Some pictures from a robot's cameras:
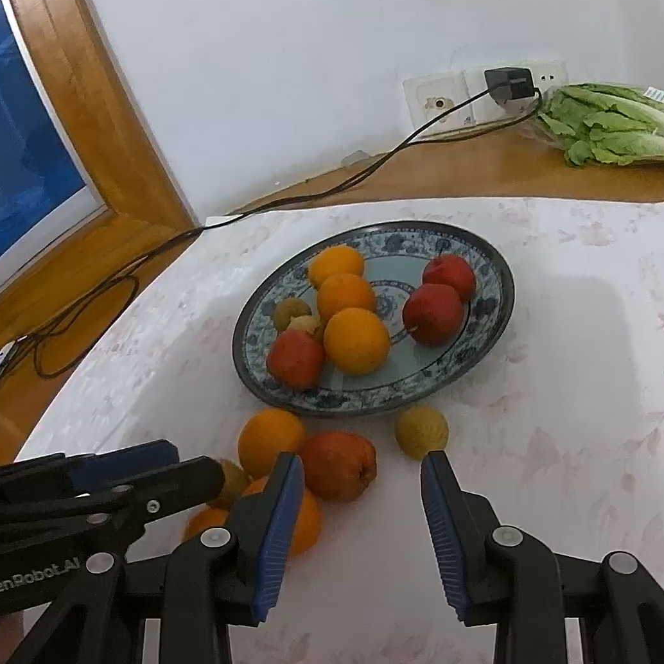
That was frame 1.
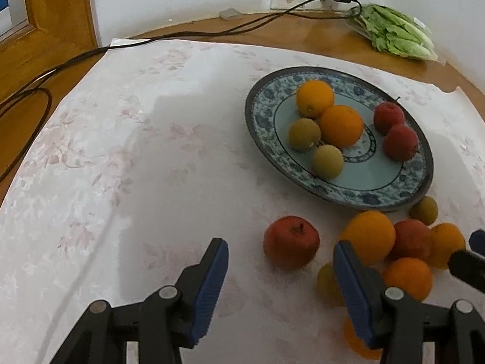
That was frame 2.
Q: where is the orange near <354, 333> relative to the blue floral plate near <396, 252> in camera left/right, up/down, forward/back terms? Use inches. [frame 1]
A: left by 1.1 inches; down by 2.6 inches; back by 3.4 inches
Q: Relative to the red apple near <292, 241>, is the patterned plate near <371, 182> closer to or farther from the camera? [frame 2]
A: farther
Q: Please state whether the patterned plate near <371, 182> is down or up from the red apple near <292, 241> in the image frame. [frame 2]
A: up
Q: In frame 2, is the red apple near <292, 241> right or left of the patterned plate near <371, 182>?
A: left
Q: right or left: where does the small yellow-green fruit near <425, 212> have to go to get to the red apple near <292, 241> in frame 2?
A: left
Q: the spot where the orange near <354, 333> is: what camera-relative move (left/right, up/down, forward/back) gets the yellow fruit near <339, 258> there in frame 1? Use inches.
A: right by 0.4 inches; down by 2.1 inches; back by 2.0 inches
